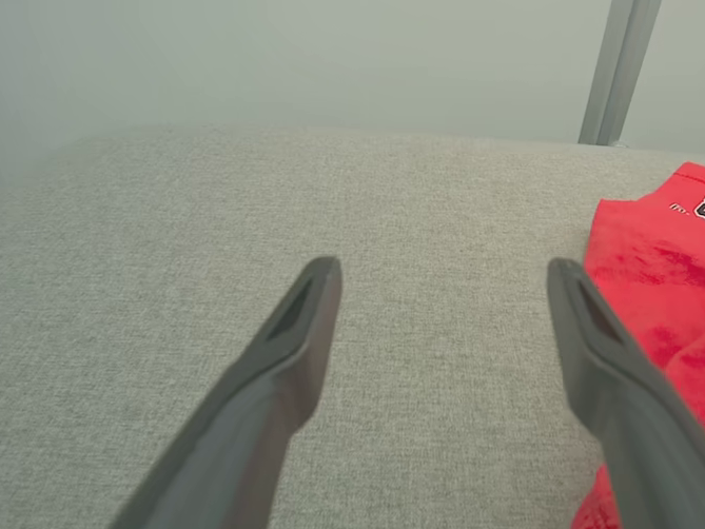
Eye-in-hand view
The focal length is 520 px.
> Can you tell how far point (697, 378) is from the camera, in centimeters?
17.9 centimeters from the camera.
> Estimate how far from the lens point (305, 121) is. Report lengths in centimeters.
Point (305, 121) sits about 80.7 centimeters away.
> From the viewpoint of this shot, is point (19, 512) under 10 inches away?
Yes
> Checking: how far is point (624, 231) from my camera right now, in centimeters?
Depth: 26.9 centimeters.
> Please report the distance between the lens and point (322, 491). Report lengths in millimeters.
Approximately 200 millimeters.
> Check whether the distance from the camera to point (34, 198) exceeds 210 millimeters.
Yes
